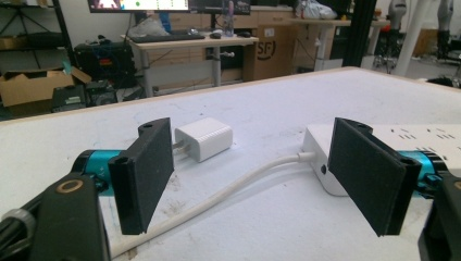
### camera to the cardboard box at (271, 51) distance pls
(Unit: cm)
The depth is 263.9 cm.

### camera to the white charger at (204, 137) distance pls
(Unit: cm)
The depth is 24.6 cm.

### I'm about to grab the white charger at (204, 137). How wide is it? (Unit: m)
It's about 0.055 m across.

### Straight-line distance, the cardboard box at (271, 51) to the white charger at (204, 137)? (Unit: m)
Roughly 2.597 m.

